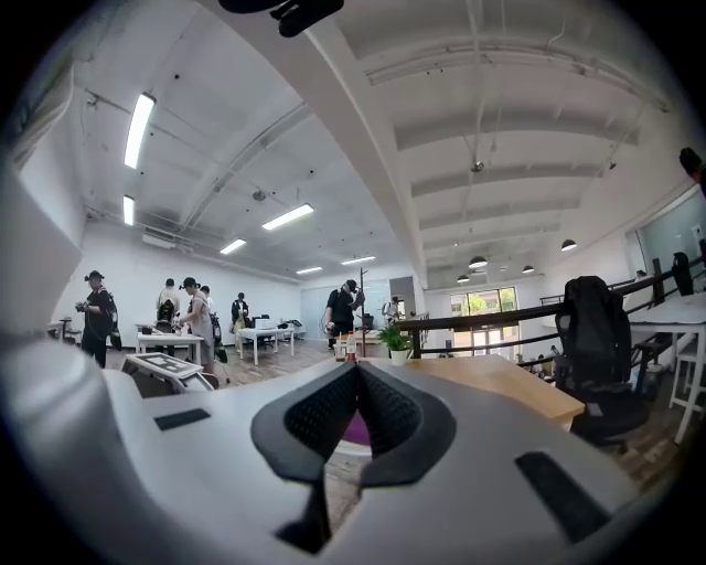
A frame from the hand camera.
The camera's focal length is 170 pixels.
**Point (280, 354): more than 9.9 ft from the lens or not? Reply YES or NO.**
YES

**the camera and point (287, 244) more than 30 ft apart? Reply YES or NO.**
NO

**Give me the range from the camera to point (246, 336).**
10.3 ft

**closer one? point (335, 265) / point (426, 146)**
point (426, 146)

**whats closer to the camera point (428, 204) or point (252, 337)**
point (252, 337)

